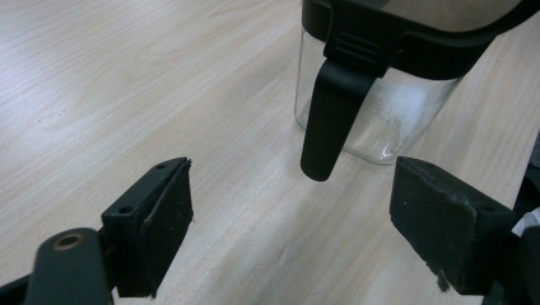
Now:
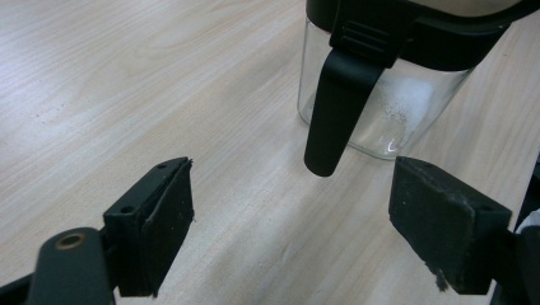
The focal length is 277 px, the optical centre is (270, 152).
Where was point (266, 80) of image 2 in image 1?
[264, 86]
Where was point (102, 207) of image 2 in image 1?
[102, 210]
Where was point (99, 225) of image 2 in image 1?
[98, 226]
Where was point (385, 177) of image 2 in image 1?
[380, 181]
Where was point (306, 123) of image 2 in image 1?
[302, 129]
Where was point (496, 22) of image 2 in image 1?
[480, 36]
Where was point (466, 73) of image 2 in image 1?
[455, 81]
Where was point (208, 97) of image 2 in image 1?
[207, 102]
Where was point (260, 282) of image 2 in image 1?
[258, 285]
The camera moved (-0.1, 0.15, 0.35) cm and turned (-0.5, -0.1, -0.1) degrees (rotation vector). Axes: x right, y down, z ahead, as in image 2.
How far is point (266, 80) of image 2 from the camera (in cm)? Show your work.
In image 1: (264, 86)
Lens distortion: small
Corrected for the turn = (264, 86) rotated by (0.5, 0.1, 0.1) degrees = (265, 83)
Shift in y = 83 - 80 = 3 px, too small to triangulate
Depth by eye ≈ 19.5 cm
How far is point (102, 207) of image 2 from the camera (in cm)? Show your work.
In image 1: (102, 210)
Lens distortion: small
Corrected for the turn = (102, 210) rotated by (0.5, 0.1, 0.1) degrees = (103, 207)
Shift in x = 103 - 102 = 1 px, too small to triangulate
Depth by eye ≈ 14.3 cm
